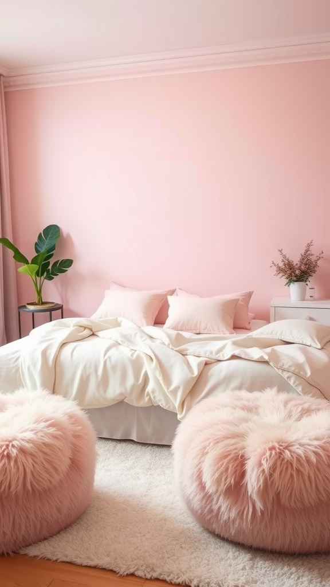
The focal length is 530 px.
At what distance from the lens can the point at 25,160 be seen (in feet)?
17.0

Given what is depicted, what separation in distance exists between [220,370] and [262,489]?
3.39ft

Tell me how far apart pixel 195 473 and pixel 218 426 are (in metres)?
0.19

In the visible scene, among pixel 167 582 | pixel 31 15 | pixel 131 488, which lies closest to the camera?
pixel 167 582

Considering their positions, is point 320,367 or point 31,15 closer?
point 320,367

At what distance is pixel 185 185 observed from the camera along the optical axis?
4727 mm

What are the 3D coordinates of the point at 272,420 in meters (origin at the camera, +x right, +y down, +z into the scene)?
(0.42, 0.50, 2.09)

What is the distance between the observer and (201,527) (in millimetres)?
2105

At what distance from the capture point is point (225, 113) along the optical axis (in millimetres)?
4570

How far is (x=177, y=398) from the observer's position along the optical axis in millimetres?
2746

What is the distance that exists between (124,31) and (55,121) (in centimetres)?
126

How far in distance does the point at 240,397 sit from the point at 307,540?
0.66m

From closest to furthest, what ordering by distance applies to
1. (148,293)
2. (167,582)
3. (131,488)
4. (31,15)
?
1. (167,582)
2. (131,488)
3. (31,15)
4. (148,293)

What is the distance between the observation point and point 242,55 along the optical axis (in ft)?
14.5

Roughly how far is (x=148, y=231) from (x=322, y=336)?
2.22 meters

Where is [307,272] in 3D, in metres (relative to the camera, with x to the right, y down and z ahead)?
(1.15, -0.17, 4.29)

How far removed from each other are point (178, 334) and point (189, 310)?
3.12 ft

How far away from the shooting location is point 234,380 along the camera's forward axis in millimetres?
2756

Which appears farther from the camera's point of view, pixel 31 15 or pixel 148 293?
pixel 148 293

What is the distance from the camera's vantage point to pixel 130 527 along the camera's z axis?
83.6 inches

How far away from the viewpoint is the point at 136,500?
2.34 m

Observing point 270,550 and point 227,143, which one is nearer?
point 270,550

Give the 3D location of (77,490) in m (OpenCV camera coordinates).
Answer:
(-0.34, 0.76, 2.05)
